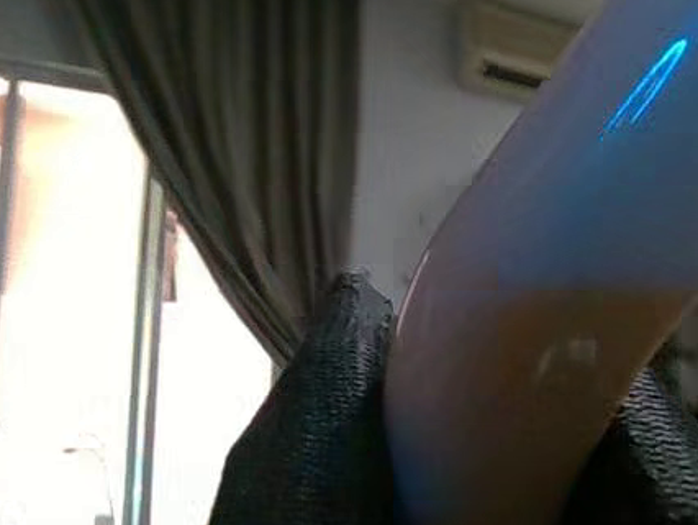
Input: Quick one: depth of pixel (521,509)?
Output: I'd say 62 mm.
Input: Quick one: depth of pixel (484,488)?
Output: I'd say 62 mm.
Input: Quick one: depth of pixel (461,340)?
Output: I'd say 61 mm.
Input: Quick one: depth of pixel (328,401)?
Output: I'd say 62 mm.
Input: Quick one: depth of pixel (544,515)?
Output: I'd say 62 mm.
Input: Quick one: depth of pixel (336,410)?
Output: I'd say 60 mm.
